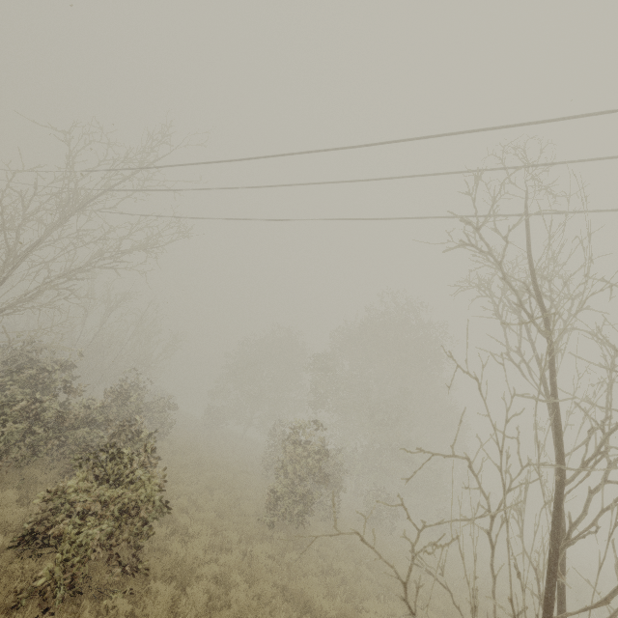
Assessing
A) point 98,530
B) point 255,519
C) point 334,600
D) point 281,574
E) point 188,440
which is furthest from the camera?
point 188,440

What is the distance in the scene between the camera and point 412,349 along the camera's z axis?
2762cm

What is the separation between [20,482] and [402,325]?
2525 centimetres

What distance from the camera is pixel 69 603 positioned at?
5.46 meters

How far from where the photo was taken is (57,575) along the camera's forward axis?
15.1ft

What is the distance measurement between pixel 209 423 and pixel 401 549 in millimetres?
25341

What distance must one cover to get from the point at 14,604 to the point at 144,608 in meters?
1.83

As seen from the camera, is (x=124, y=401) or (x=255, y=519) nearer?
(x=255, y=519)

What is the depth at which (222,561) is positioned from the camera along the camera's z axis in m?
7.96

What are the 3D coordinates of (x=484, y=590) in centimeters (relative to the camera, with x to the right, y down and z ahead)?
(775, 1244, 1366)

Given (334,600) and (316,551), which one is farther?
(316,551)

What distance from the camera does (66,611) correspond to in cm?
526

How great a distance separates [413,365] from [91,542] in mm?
25494

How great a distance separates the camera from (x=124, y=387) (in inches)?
566

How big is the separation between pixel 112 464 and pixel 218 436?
91.8 ft

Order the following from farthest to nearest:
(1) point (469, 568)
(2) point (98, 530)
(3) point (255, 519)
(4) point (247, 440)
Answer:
(4) point (247, 440)
(1) point (469, 568)
(3) point (255, 519)
(2) point (98, 530)

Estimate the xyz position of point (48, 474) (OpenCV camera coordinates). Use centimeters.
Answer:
(-755, 481, 897)

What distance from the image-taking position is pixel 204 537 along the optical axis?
8.23 metres

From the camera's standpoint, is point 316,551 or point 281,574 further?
point 316,551

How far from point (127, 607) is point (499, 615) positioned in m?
14.4

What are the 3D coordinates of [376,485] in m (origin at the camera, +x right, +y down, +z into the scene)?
(4.49, 11.79, 20.67)

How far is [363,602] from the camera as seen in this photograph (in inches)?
341
